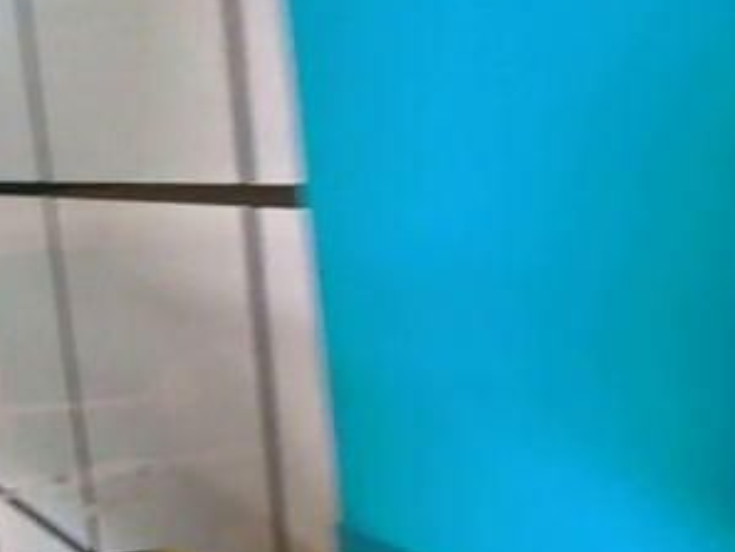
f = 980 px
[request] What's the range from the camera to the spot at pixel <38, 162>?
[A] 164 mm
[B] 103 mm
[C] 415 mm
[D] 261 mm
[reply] D
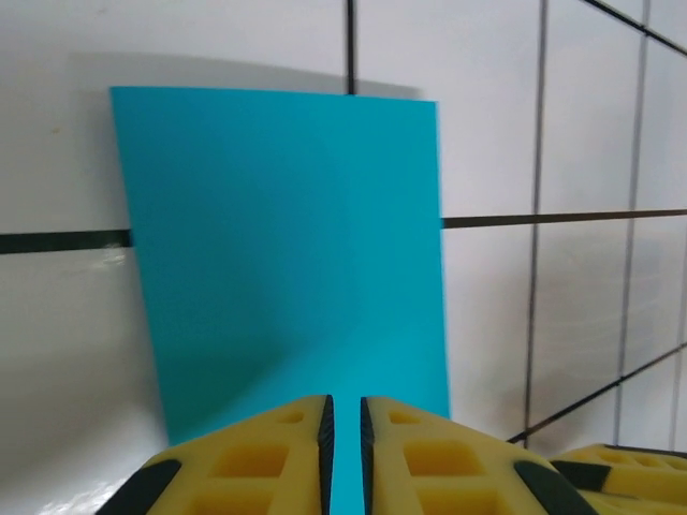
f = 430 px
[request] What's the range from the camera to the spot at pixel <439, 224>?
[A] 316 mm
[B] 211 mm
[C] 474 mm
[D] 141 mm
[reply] D
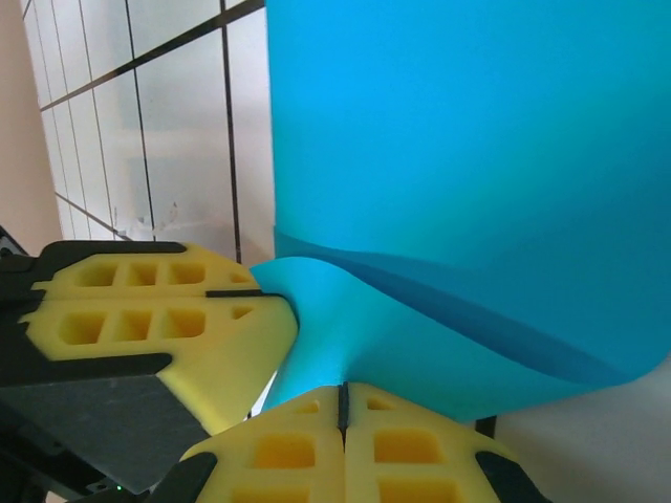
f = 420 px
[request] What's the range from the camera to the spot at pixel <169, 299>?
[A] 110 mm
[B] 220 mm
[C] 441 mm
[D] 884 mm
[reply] A
